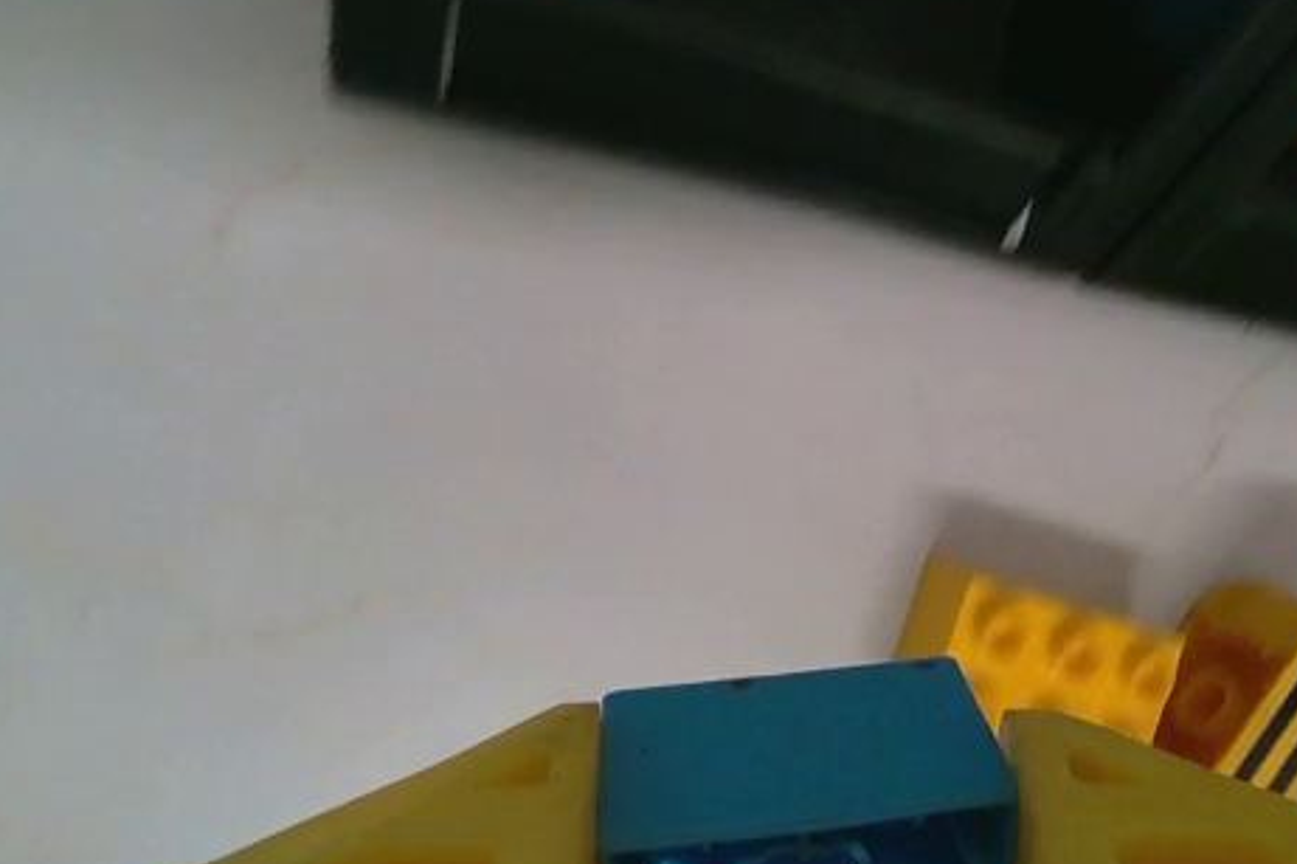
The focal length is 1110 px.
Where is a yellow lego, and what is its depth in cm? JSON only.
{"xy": [1033, 648], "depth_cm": 19.9}
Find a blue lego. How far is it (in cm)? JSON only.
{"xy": [808, 831], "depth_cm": 8.1}
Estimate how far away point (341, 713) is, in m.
0.185
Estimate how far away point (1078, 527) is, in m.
0.223
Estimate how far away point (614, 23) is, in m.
0.147
